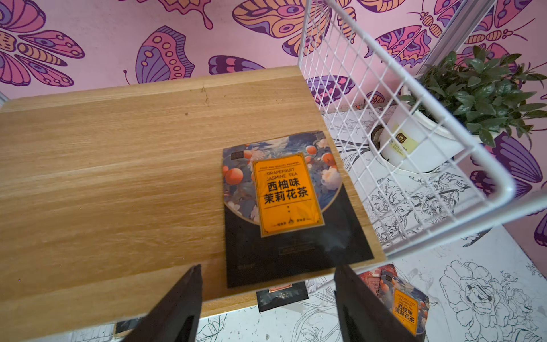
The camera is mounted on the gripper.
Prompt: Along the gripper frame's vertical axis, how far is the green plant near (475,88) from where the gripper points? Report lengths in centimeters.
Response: 5.8 cm up

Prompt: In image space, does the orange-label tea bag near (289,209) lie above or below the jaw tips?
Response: above

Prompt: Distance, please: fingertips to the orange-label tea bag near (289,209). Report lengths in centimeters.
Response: about 3.8 cm

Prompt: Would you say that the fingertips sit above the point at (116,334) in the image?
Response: yes

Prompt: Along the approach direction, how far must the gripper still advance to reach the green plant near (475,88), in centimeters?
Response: about 25.8 cm

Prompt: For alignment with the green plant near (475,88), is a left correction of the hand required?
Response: no

